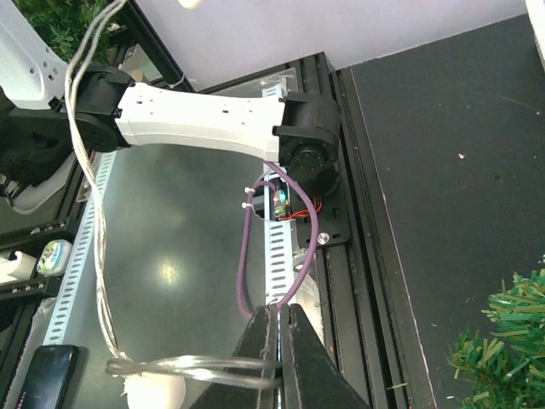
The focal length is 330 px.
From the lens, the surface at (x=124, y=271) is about 54 cm away.
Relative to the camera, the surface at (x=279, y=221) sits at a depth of 48 cm.
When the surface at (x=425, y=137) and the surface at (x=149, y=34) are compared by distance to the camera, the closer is the surface at (x=425, y=137).
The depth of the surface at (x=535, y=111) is 44 cm.
